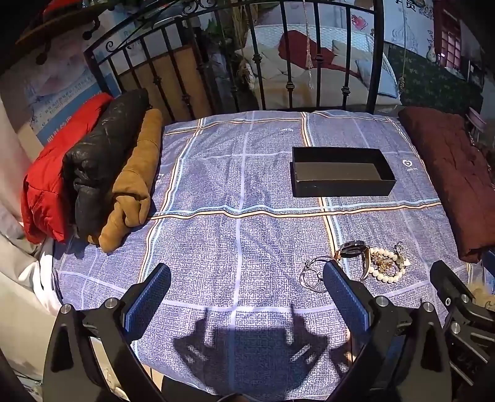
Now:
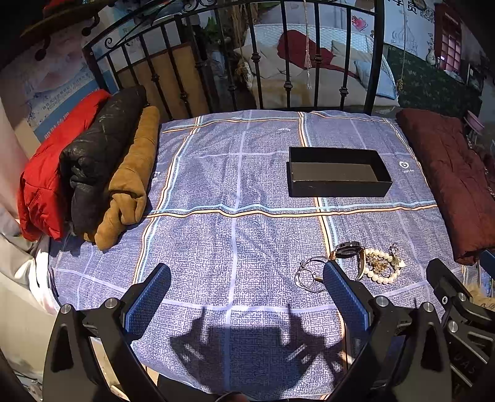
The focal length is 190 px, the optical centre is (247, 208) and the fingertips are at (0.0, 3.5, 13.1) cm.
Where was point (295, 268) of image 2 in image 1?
[299, 269]
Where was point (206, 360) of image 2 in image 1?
[211, 361]
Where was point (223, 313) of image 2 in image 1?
[228, 314]
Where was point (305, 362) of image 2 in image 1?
[310, 363]
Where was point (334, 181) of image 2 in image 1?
[338, 180]
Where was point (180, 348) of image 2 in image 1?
[185, 349]
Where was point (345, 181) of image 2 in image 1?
[348, 181]
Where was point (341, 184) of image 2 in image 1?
[345, 183]
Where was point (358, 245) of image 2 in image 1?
[363, 244]
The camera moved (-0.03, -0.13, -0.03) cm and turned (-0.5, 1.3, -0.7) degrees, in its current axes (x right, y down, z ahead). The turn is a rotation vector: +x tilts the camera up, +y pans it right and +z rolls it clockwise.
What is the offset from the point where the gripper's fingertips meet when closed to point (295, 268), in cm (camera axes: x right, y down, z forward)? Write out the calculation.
Same point in image 1: (299, 269)
Lens distortion: small
Without the rotation = (299, 269) rotated by (0.5, -1.3, 0.7) degrees = (294, 267)
Parallax in x = 294 - 295 = -1 px, too small to triangulate
Depth by eye: about 24.9 cm
Right of the camera: about 6.6 cm
Down from the camera: about 8.4 cm
Offset = (right, down, depth) - fingertips = (6.6, 8.4, 24.9) - (0.0, 3.5, 13.1) = (6.6, 4.9, 11.8) cm
Between the fingers? no
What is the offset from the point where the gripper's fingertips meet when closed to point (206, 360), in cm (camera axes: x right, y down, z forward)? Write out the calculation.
Same point in image 1: (211, 361)
Lens distortion: too large to triangulate
Depth by eye: about 17.6 cm
Right of the camera: about -5.0 cm
Down from the camera: about 18.8 cm
Offset = (right, down, depth) - fingertips = (-5.0, 18.8, 17.6) - (0.0, 3.5, 13.1) = (-5.0, 15.3, 4.5) cm
Between the fingers? no
